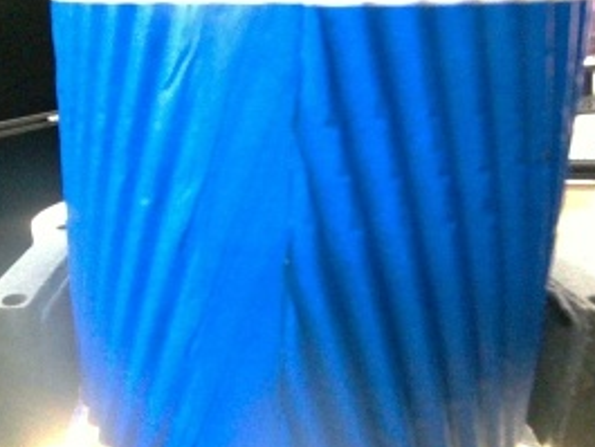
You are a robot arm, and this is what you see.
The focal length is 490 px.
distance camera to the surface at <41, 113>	4ft
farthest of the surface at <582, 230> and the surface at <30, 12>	the surface at <582, 230>
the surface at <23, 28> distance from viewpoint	4ft
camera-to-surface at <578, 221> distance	5ft
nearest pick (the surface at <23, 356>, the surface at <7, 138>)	the surface at <23, 356>
